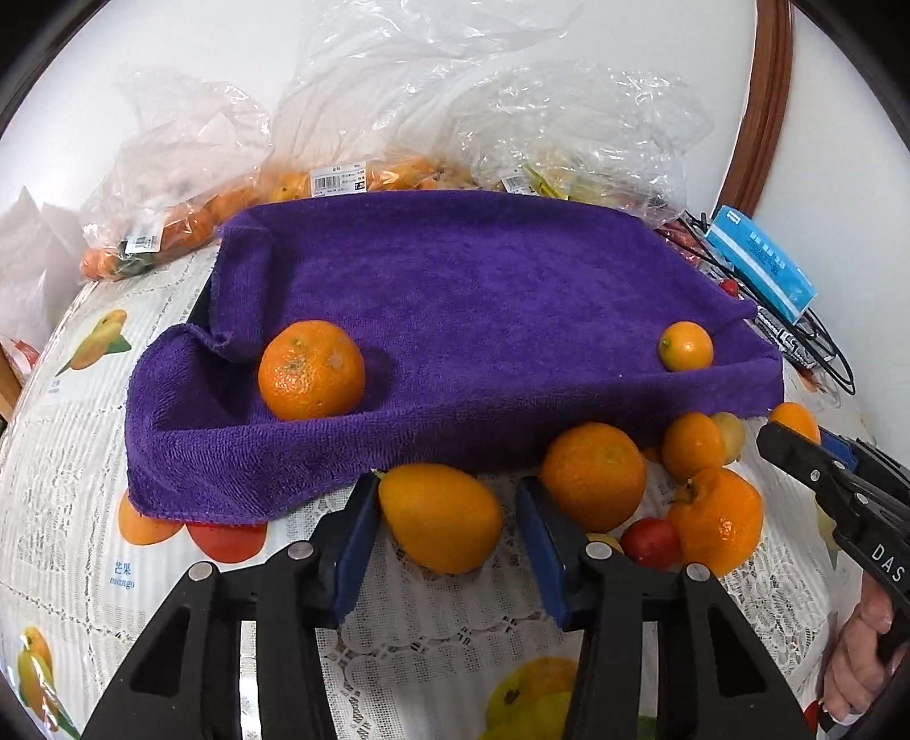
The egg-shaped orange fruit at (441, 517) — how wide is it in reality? Around 40 millimetres, I'd say.
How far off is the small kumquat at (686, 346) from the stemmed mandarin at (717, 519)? I'd say 106 millimetres.
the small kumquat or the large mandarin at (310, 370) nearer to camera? Closer: the large mandarin
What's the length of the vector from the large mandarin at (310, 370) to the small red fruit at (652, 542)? Straight line: 132 millimetres.
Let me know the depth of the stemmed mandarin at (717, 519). 89 millimetres, roughly.
